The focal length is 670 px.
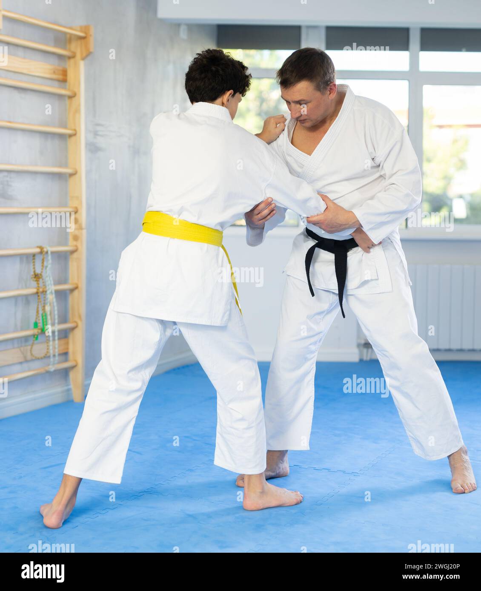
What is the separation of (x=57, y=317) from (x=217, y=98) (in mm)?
1975

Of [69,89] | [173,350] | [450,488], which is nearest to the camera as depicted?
[450,488]

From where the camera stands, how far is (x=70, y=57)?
3.54 meters

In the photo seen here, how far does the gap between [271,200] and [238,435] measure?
74 centimetres

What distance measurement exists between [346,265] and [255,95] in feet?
9.79

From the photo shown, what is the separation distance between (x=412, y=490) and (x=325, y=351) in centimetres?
259

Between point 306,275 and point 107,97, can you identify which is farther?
point 107,97

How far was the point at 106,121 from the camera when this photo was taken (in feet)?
12.8

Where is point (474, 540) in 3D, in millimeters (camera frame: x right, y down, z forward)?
(675, 707, 1930)

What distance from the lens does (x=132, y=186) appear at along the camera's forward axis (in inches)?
165

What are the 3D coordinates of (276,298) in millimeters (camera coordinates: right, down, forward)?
(268, 23, 4926)

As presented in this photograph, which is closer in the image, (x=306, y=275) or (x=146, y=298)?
(x=146, y=298)

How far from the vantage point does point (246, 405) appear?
2.10 meters

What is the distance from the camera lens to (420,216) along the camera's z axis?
16.2 feet

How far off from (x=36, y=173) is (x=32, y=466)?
5.23ft

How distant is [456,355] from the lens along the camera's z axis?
16.4 feet

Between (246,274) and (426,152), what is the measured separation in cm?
163

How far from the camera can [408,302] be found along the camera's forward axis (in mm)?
2314

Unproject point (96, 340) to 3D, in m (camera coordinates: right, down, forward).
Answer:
(-0.86, 0.27, 3.99)

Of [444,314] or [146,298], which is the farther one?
[444,314]

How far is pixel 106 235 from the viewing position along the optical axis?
13.1ft

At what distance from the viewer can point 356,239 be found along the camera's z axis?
2.30 metres

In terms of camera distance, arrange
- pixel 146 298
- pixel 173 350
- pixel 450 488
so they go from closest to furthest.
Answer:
pixel 146 298
pixel 450 488
pixel 173 350
